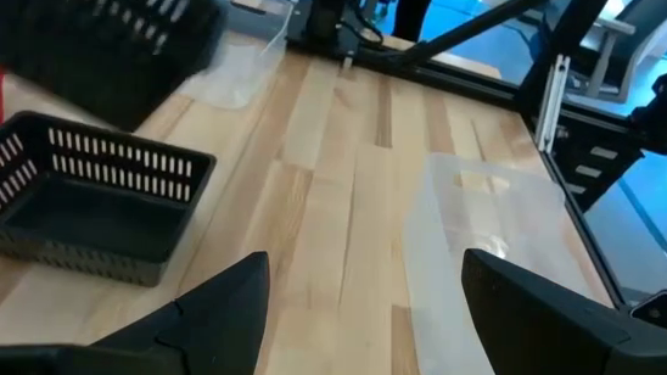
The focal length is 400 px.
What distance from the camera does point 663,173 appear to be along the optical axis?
109.21 inches

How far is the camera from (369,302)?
318mm

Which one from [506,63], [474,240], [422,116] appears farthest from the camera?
[506,63]

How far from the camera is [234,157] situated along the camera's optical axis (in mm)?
413

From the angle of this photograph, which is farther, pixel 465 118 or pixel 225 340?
pixel 465 118

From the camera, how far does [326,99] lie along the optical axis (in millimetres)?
553

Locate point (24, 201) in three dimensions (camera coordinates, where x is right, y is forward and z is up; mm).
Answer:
(-245, 307, -11)

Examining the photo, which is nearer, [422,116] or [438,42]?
[422,116]

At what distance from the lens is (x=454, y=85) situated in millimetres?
670

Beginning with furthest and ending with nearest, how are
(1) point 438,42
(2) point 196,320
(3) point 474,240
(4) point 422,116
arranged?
(1) point 438,42
(4) point 422,116
(3) point 474,240
(2) point 196,320

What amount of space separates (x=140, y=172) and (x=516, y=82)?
0.674 m

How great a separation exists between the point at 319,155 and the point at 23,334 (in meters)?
0.305

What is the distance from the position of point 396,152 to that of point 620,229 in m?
2.216

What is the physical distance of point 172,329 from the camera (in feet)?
0.205

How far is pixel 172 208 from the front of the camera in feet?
1.107

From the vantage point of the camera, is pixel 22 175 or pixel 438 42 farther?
pixel 438 42

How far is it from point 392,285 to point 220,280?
272 mm

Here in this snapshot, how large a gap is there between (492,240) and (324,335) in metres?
0.222

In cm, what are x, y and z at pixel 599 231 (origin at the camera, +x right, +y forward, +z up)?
(139.5, 205.7, -23.3)

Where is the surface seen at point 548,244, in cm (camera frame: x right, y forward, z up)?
(23.7, 43.4, -6.3)

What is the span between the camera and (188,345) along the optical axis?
5.9cm

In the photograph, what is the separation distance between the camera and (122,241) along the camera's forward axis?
0.991 feet

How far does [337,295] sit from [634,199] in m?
2.776
